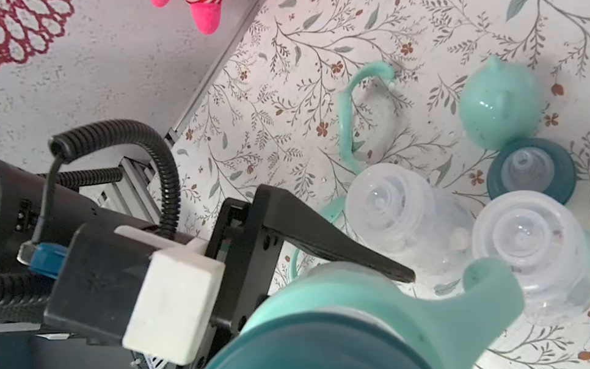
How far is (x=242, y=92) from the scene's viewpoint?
614mm

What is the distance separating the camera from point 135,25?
661mm

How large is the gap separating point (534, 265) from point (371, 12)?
15.18 inches

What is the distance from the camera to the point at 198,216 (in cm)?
59.5

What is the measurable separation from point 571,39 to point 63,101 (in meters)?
0.667

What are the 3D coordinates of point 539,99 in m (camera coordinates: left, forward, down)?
(-0.207, 0.342, -0.066)

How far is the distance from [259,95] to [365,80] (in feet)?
0.549

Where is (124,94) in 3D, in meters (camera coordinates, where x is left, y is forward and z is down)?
(0.276, 0.706, -0.132)

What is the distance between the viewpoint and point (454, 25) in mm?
440

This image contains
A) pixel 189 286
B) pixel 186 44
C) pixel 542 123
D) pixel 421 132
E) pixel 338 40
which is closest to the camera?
pixel 189 286

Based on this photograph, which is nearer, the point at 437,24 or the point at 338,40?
the point at 437,24

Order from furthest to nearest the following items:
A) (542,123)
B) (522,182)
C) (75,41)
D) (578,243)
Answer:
(75,41)
(542,123)
(522,182)
(578,243)

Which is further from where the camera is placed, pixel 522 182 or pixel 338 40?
pixel 338 40

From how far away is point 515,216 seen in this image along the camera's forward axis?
0.216 metres

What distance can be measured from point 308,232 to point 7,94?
59.2 cm

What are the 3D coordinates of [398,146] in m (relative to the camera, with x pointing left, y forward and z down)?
(-0.112, 0.436, -0.036)

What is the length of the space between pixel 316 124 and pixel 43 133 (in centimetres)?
44.2

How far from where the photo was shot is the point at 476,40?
0.419m

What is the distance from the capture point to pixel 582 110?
13.41 inches

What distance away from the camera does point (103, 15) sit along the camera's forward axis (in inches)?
24.89

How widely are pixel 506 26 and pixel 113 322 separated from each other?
42.3cm

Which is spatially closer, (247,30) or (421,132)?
(421,132)

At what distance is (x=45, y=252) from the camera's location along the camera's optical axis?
15.5 centimetres
